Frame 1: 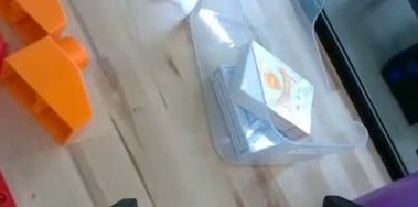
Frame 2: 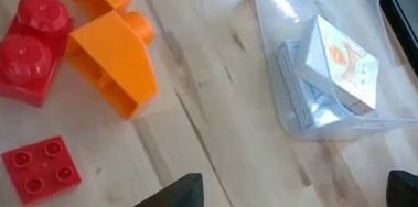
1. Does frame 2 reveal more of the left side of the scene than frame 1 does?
yes
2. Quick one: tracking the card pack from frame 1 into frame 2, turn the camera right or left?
right
